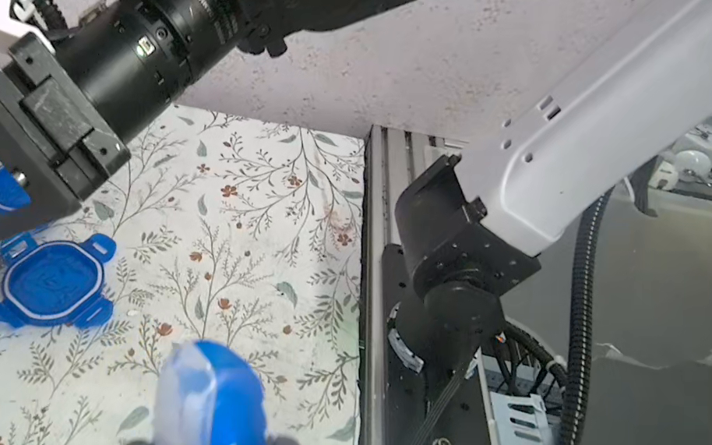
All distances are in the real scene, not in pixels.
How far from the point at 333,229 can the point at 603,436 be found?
0.258m

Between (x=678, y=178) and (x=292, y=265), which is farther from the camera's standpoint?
(x=678, y=178)

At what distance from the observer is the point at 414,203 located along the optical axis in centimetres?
39.2

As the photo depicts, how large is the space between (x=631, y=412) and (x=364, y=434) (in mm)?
208

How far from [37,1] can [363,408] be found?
34.8cm

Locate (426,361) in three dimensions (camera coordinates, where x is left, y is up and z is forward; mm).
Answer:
(-46, -95, 425)

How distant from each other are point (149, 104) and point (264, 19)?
6.8 cm

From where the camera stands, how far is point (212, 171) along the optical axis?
0.567 metres

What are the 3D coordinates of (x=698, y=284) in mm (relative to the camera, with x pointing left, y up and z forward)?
(-313, -50, 606)

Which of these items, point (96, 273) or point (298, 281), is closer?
point (96, 273)

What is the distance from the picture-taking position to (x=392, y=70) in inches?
25.81

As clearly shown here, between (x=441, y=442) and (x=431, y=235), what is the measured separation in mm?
134

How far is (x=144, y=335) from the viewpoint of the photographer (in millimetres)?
405

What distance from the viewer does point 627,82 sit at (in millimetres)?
304

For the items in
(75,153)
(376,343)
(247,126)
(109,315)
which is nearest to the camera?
(75,153)

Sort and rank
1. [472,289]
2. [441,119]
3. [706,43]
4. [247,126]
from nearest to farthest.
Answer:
[706,43]
[472,289]
[247,126]
[441,119]

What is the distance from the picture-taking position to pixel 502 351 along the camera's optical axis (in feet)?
1.506

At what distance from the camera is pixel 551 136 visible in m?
0.326

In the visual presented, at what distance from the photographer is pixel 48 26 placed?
206 mm

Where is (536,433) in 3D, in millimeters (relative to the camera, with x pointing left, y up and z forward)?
(-120, -138, 433)

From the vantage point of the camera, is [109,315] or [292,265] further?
[292,265]

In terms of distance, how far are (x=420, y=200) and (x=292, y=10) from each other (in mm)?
183

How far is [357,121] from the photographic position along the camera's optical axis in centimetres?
70.1
